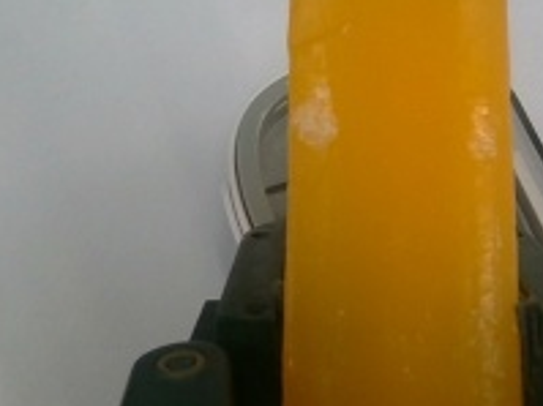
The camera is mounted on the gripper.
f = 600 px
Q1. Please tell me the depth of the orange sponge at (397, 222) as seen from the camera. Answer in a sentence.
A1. Its depth is about 7.2 cm.

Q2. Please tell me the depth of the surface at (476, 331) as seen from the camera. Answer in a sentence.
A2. Its depth is about 6.9 cm.

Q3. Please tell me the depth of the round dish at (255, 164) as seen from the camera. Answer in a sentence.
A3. Its depth is about 16.3 cm.

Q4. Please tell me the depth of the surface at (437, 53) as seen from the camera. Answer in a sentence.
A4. Its depth is about 7.5 cm.

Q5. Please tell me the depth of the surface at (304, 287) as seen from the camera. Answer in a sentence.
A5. Its depth is about 7.4 cm.

